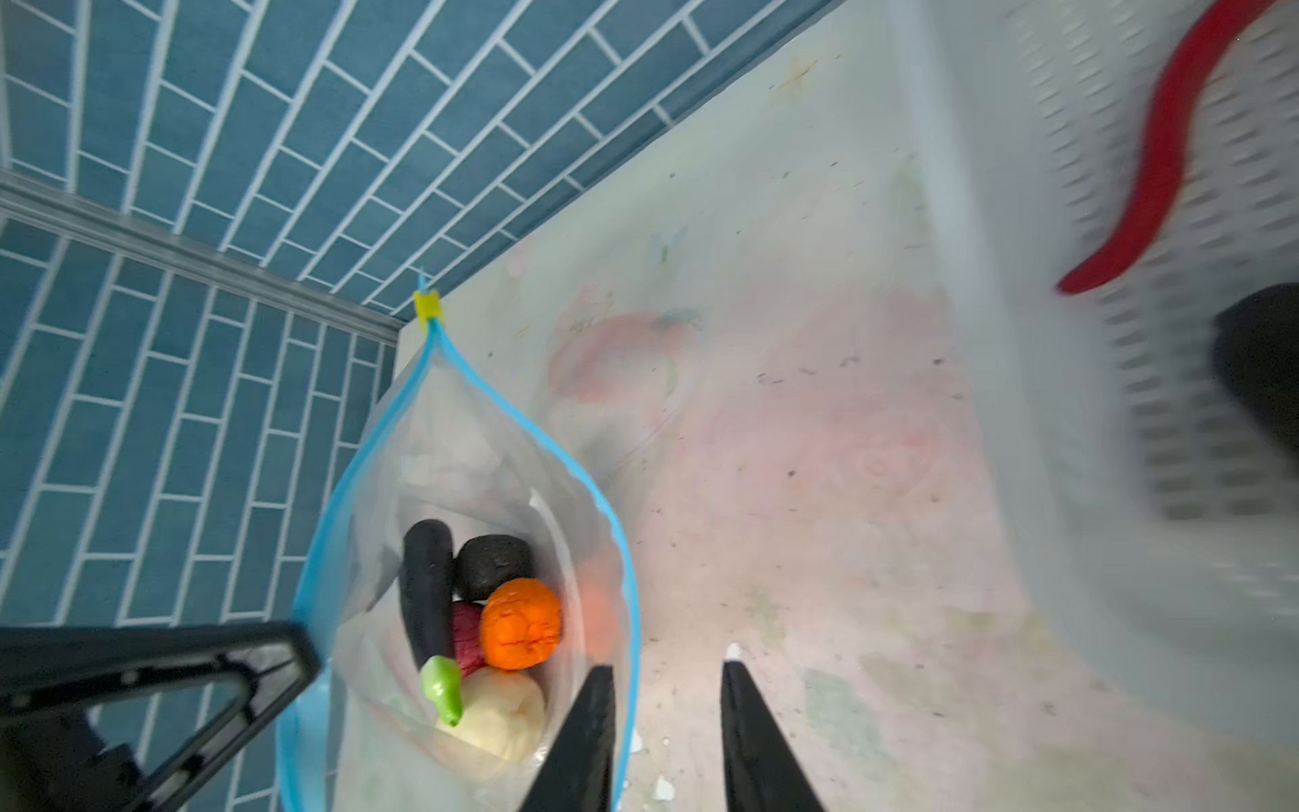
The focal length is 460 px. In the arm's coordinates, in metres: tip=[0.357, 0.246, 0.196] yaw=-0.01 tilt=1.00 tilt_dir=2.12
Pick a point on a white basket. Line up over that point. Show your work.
White basket: at (1147, 492)
Where the gripper would land: (889, 631)
Gap right in the image ≈ 0.104 m
Gap up in the image ≈ 0.052 m
Image right, in the arm's axes = (cos(yaw), sin(yaw)) = (cos(-0.01), sin(-0.01)) = (1.000, -0.010)
Image up, in the arm's axes = (-sin(yaw), cos(yaw)) = (0.010, 1.000)
Move = gap right × image right + gap up × image up = 0.104 × (1.000, -0.010) + 0.052 × (0.010, 1.000) = (0.105, 0.051) m
Goal = tip + move = (0.357, 0.246) + (0.105, 0.051) = (0.462, 0.297) m
Length of the move = √(0.105² + 0.051²) = 0.117 m
Lined up before the move (within 0.02 m)? 0.117 ≥ 0.02, so no
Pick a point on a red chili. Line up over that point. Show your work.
Red chili: at (1170, 150)
Where the gripper would land: (889, 631)
Gap right in the image ≈ 0.136 m
Gap up in the image ≈ 0.171 m
Image right, in the arm's axes = (cos(yaw), sin(yaw)) = (cos(-0.01), sin(-0.01)) = (1.000, -0.010)
Image up, in the arm's axes = (-sin(yaw), cos(yaw)) = (0.010, 1.000)
Move = gap right × image right + gap up × image up = 0.136 × (1.000, -0.010) + 0.171 × (0.010, 1.000) = (0.138, 0.170) m
Goal = tip + move = (0.357, 0.246) + (0.138, 0.170) = (0.495, 0.416) m
Length of the move = √(0.138² + 0.170²) = 0.219 m
Lined up before the move (within 0.02 m)? 0.219 ≥ 0.02, so no
